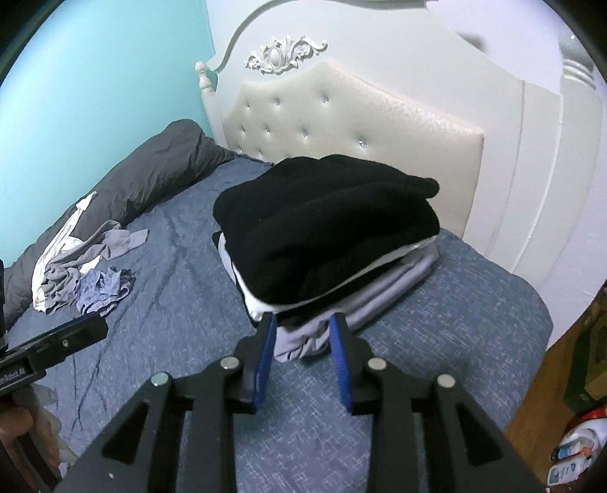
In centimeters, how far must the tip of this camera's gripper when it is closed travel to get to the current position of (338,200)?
11.1

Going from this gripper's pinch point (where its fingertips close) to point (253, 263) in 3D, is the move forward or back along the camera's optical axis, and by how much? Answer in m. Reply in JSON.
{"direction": "forward", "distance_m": 0.067}

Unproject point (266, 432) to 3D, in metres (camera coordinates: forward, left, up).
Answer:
(0.228, 0.046, -0.218)

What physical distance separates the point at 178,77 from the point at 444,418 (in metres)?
1.443

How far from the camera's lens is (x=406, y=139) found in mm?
359

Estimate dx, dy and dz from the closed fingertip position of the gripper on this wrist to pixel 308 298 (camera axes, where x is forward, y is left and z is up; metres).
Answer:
(0.083, -0.004, -0.001)

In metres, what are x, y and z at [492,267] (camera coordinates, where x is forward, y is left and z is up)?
(0.295, -0.322, -0.017)

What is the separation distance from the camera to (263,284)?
0.191 metres

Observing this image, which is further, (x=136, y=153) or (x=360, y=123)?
(x=136, y=153)

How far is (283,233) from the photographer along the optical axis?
18.9 cm

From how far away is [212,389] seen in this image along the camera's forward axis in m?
0.064

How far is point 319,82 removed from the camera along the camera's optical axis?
425mm

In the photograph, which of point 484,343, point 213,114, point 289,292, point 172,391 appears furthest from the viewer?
point 213,114

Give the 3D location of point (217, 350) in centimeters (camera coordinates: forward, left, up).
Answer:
(33.8, 13.9, -15.0)

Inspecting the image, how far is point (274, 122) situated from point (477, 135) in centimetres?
59.0

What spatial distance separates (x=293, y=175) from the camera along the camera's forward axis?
317mm

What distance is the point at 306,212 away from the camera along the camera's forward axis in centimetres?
19.3

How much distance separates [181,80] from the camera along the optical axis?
32.77 inches

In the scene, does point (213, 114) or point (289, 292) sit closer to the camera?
point (289, 292)

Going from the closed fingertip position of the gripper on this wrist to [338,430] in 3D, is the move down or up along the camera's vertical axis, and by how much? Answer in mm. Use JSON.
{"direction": "down", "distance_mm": 165}

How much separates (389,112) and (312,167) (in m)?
0.205

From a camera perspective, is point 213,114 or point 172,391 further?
point 213,114

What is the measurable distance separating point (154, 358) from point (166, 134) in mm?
911

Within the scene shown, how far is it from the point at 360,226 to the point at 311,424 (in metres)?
0.233

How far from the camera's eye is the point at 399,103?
0.325 m

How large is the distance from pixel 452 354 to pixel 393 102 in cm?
42.4

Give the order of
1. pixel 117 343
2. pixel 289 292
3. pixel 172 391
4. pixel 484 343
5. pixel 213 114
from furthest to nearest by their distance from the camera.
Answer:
pixel 213 114
pixel 117 343
pixel 484 343
pixel 289 292
pixel 172 391
